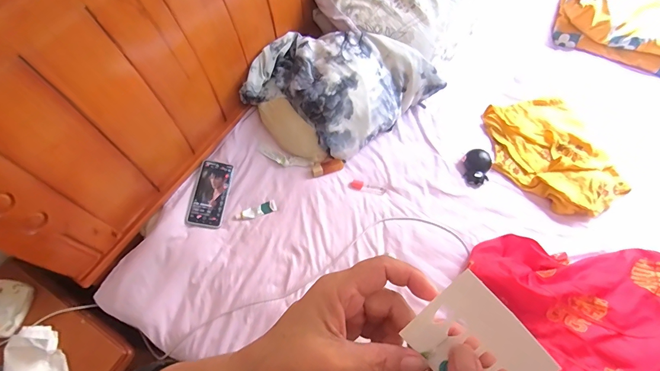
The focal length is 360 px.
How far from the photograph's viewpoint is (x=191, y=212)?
82.2 cm

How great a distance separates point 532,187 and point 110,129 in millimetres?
949

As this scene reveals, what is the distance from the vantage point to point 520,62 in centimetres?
108.8

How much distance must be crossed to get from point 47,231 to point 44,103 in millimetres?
216

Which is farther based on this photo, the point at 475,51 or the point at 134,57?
the point at 475,51

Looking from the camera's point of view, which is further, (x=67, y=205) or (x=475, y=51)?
(x=475, y=51)

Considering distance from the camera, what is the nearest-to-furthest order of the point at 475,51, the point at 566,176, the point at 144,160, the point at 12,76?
the point at 12,76, the point at 144,160, the point at 566,176, the point at 475,51

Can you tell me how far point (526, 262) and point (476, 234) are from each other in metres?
0.117

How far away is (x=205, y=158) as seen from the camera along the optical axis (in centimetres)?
88.8

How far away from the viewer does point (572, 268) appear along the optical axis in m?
0.754

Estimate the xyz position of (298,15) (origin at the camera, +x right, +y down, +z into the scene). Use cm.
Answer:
(-8.5, -45.8, 96.4)

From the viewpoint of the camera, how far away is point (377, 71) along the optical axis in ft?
2.987

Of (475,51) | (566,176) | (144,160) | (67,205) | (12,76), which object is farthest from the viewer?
(475,51)

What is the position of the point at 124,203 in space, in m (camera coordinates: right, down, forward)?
(-0.439, 0.038, 0.763)

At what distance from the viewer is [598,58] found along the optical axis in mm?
1114

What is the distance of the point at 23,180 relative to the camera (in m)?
0.553

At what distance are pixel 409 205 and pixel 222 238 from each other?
44.9cm

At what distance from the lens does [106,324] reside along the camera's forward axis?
0.778 meters

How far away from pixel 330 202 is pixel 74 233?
513 millimetres

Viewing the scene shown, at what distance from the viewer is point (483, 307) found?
206 millimetres

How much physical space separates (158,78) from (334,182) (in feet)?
1.457

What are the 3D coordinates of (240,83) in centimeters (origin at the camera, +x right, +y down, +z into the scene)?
(-22.1, -25.1, 88.4)

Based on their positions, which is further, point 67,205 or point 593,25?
point 593,25
